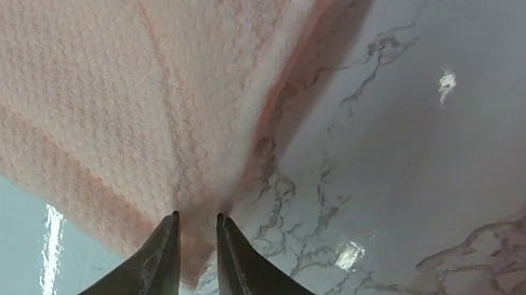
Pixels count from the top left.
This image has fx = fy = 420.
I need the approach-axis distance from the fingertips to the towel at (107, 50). That'd be 1.9 in.
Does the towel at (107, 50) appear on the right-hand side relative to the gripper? No.
